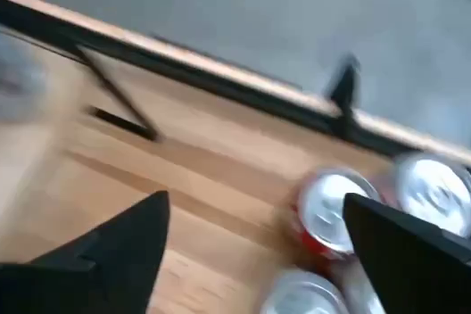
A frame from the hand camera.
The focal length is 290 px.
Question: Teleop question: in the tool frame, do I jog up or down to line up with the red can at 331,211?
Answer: Move the gripper down.

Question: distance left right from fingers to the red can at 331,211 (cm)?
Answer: 5.3 centimetres to the right, more or less.

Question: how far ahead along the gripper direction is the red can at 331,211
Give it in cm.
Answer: About 7.4 centimetres along the axis.

